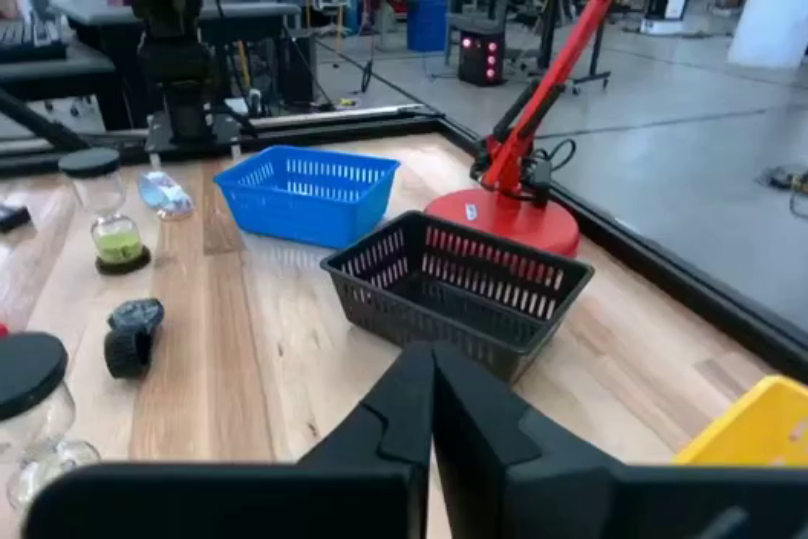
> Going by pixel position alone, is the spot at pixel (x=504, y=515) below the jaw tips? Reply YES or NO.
YES.
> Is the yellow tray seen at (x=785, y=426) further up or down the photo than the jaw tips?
Down.
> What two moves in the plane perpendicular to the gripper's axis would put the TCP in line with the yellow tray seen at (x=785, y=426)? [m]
0.185 m right / 0.096 m down.
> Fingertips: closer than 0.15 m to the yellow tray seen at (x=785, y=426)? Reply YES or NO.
NO.
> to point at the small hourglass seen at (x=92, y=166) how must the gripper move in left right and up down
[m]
0.238 m left / 0.002 m up.
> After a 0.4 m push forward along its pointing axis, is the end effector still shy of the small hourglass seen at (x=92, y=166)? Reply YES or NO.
NO.
